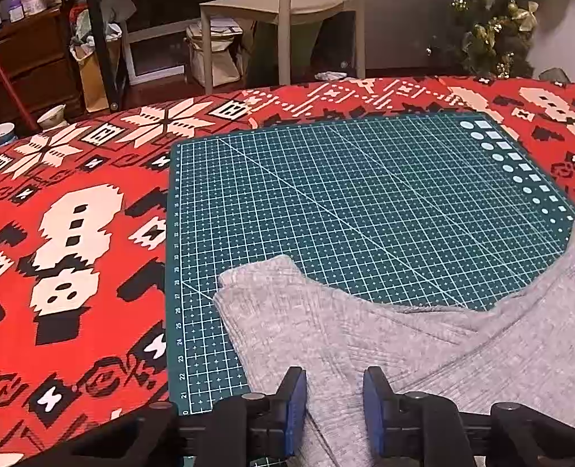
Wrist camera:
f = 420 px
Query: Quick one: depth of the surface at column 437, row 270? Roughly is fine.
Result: About 9 inches
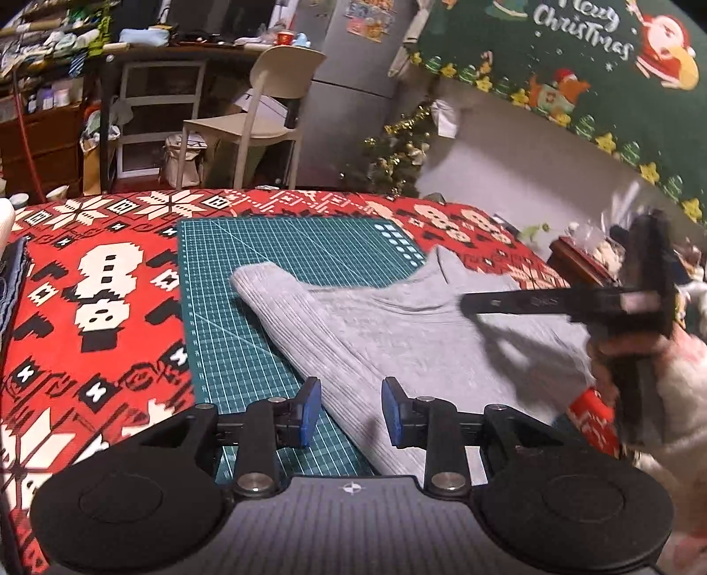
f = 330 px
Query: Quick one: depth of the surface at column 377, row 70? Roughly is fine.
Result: About 54 inches
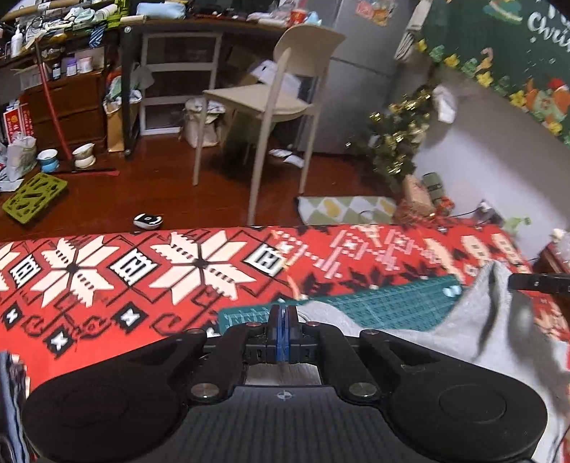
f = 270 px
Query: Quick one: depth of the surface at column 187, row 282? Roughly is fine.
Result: About 9 inches
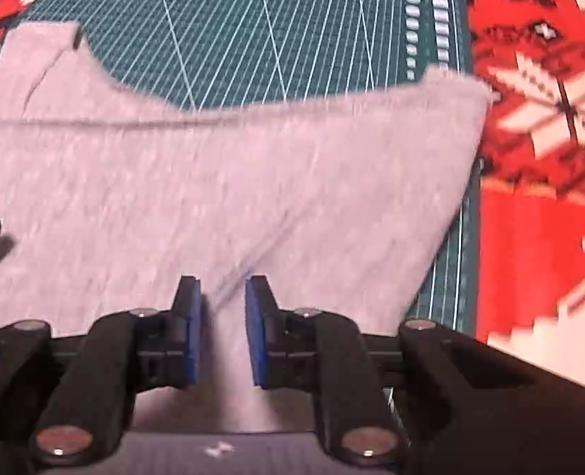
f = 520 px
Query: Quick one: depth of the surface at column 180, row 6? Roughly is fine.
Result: About 12 inches
